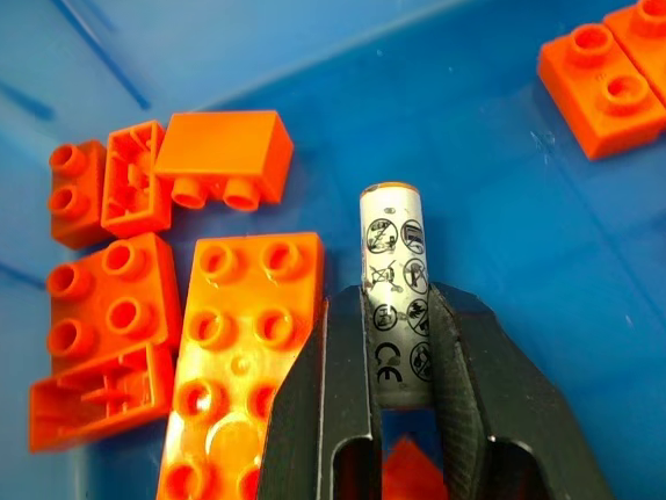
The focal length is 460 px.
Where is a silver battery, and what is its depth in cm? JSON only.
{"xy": [395, 289], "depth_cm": 9.7}
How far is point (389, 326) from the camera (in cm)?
9.4
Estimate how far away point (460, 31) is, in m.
0.147
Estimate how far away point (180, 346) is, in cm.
11.0
